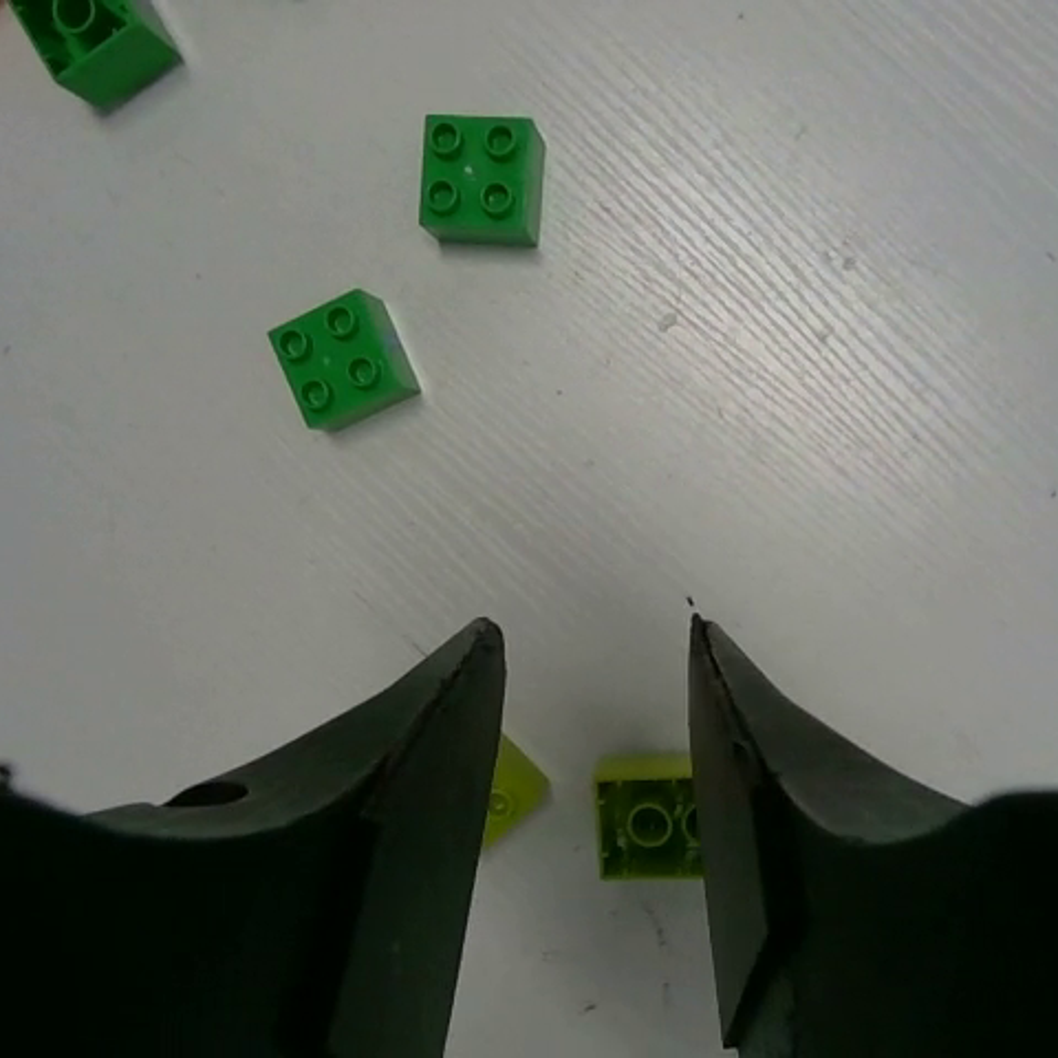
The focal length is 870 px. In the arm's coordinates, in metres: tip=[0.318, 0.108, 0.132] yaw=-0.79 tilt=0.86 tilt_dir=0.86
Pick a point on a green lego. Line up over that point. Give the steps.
Green lego: at (481, 186)
Where the gripper would land: (645, 581)
Offset right in the image ≈ -0.046 m
Offset up in the image ≈ 0.114 m
Image right, in the arm's axes = (cos(yaw), sin(yaw)) = (cos(-0.79), sin(-0.79)) = (0.704, -0.710)
Image up, in the arm's axes = (-sin(yaw), cos(yaw)) = (0.710, 0.704)
Move = offset right × image right + offset up × image up = -0.046 × (0.704, -0.710) + 0.114 × (0.710, 0.704) = (0.049, 0.113) m
Goal = tip + move = (0.318, 0.108) + (0.049, 0.113) = (0.367, 0.221) m
Length of the move = √(0.049² + 0.113²) = 0.123 m
Lined up already (within 0.02 m)? 0.123 ≥ 0.02, so no
